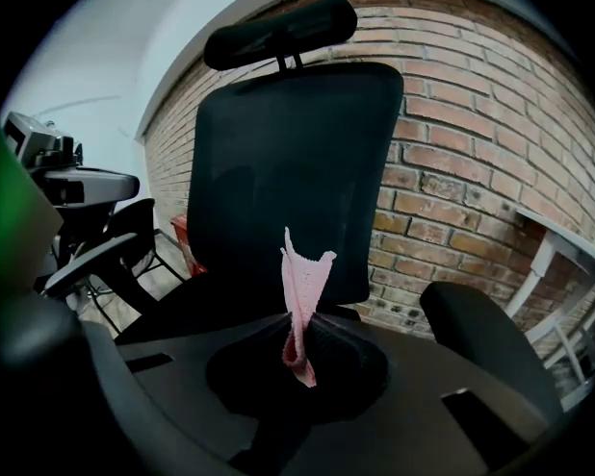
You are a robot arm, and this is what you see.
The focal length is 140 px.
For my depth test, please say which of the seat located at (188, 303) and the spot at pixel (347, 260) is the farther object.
seat located at (188, 303)
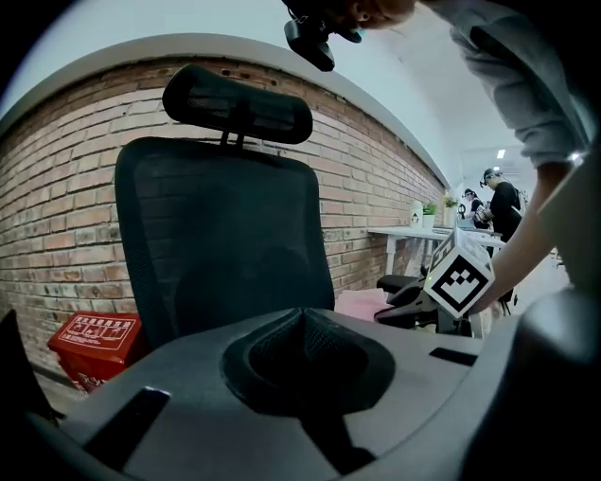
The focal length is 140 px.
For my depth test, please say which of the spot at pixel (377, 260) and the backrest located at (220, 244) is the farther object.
spot at pixel (377, 260)
